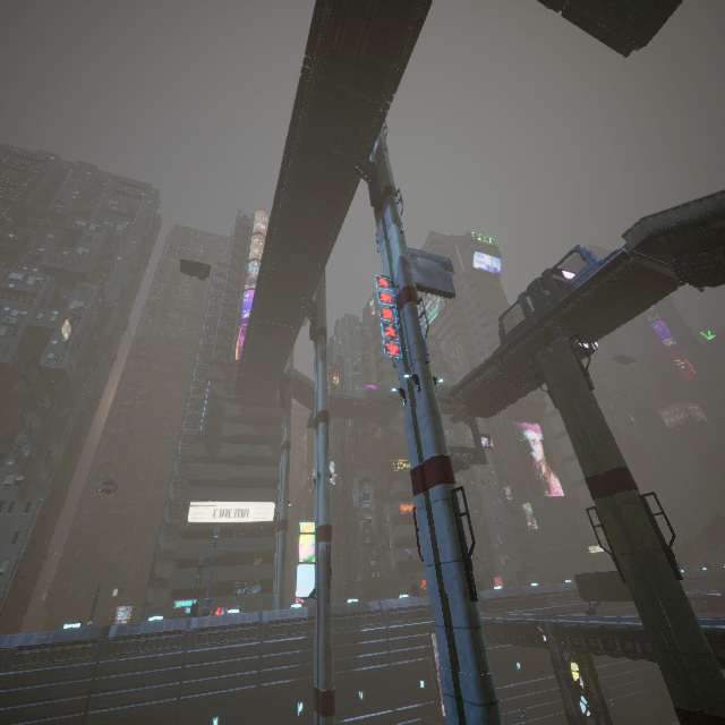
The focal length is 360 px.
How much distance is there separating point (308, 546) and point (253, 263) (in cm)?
5704

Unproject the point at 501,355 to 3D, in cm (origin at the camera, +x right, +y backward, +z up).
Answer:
(1096, -2864, 58)

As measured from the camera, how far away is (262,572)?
4391 centimetres

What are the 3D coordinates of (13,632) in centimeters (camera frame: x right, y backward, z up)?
(-3923, -4069, -3032)

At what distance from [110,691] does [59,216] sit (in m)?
68.3

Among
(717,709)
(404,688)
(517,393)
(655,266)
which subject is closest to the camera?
(717,709)

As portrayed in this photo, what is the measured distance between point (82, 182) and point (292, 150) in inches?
2501

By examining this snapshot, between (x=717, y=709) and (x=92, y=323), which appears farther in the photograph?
(x=92, y=323)

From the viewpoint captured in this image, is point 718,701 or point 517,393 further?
point 517,393

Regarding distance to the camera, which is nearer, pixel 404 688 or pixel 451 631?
pixel 451 631

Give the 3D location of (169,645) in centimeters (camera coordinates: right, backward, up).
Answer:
(-1575, -2956, -2305)

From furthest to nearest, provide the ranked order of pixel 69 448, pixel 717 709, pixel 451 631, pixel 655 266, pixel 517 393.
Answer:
pixel 69 448, pixel 517 393, pixel 655 266, pixel 717 709, pixel 451 631

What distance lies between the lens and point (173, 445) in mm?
73000

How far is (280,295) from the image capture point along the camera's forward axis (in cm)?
3716

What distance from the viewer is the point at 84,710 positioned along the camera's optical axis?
84.5 ft

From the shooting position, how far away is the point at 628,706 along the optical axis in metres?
40.5

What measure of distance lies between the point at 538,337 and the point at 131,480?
73064 millimetres

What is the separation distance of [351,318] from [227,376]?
86.7ft

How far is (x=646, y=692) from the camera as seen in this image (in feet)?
137

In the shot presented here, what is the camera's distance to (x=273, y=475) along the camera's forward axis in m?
50.4

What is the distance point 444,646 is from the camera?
12.0 metres

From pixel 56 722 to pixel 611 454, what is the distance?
130 feet

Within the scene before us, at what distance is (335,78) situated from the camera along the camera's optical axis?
21906 mm
